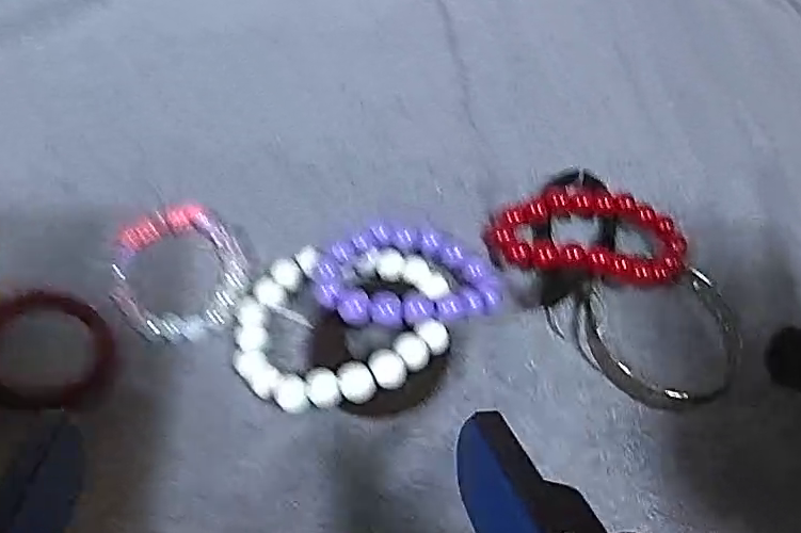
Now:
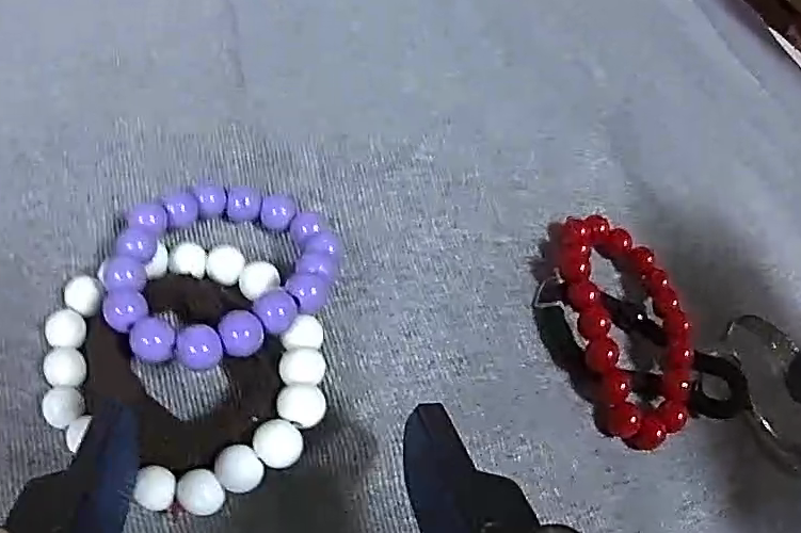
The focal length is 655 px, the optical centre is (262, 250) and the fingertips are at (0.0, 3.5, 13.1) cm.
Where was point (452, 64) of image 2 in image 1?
[639, 122]
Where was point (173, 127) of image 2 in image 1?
[428, 157]
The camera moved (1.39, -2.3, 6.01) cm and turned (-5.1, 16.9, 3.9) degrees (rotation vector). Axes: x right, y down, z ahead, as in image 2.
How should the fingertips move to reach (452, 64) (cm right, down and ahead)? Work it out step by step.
Match in image 1: (639, 122)
Lens distortion: too large to triangulate
Depth ≈ 24.4 cm
Right of the camera ≈ 7.5 cm
Down from the camera ≈ -7.4 cm
From the fingertips = (right, down, depth) − fingertips = (7.5, -7.4, 24.4) − (0.0, 3.5, 13.1) = (7.5, -10.9, 11.3) cm
Between the fingers? no
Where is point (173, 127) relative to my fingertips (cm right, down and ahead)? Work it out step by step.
Match in image 1: (428, 157)
Lens distortion: too large to triangulate
Depth ≈ 19.6 cm
Right of the camera = (x − centre x) × depth ÷ focal length = (173 − 262) × 19.6 ÷ 655 = -2.7 cm
Down from the camera = (y − centre y) × depth ÷ focal length = (127 − 250) × 19.6 ÷ 655 = -3.7 cm
From the fingertips = (right, down, depth) − fingertips = (-2.7, -3.7, 19.6) − (0.0, 3.5, 13.1) = (-2.7, -7.2, 6.5) cm
Between the fingers? no
